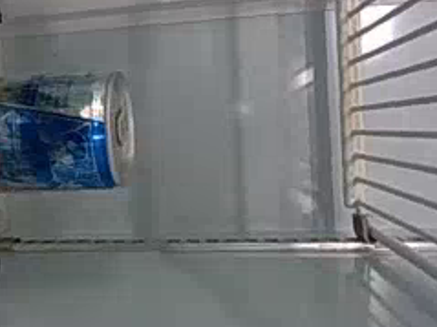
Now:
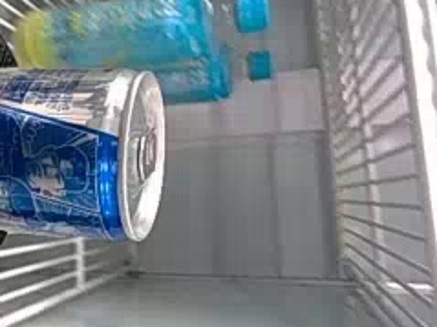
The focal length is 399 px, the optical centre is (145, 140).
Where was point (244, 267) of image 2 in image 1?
[187, 223]
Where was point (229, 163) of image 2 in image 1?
[164, 52]
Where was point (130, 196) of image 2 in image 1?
moved
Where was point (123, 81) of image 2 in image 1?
moved
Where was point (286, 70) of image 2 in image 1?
out of view
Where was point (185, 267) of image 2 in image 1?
[92, 227]
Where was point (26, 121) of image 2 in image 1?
moved
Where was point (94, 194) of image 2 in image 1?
moved
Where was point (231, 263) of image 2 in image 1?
[166, 218]
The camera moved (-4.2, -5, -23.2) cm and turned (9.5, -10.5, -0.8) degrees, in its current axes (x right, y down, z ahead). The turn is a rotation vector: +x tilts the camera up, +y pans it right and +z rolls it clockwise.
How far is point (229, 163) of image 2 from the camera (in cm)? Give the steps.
Same point in image 1: (164, 52)
Lens distortion: small
With the camera's turn undone = (164, 52) rotated by (-9.5, 10.5, 0.8) degrees = (238, 119)
Shift in y = 119 - 163 = -44 px
Pixels from centre = 119 - 140 = -21 px
Depth = (focal length * move down - pixels from centre * move ahead) / shift = (399 * (-5) - (-21) * (-23.2)) / (-44) = (-1995 - 487.2) / (-44) = -2482.2 / (-44) = 56.4 cm
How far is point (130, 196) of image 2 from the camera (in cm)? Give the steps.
Same point in image 1: it moved, so can't triangulate
Depth ≈ 11.3 cm
